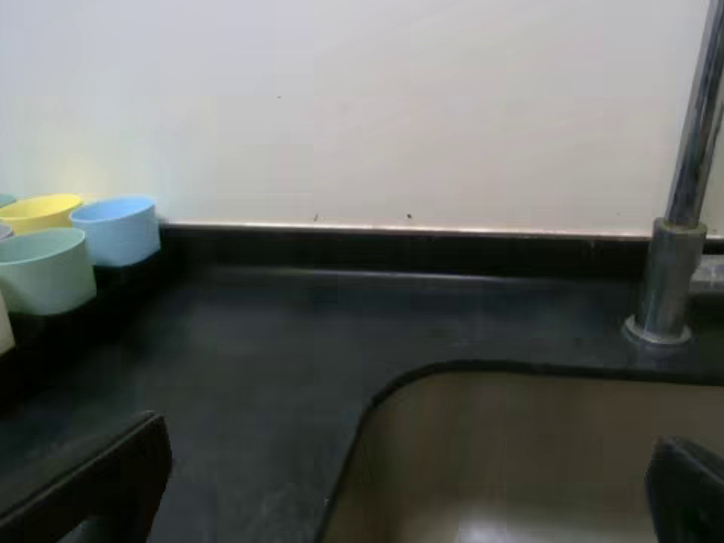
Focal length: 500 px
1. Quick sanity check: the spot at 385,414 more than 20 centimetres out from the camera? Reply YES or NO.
YES.
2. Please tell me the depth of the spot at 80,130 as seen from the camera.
Around 56.1 centimetres.
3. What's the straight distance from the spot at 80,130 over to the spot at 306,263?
Around 28.3 centimetres.
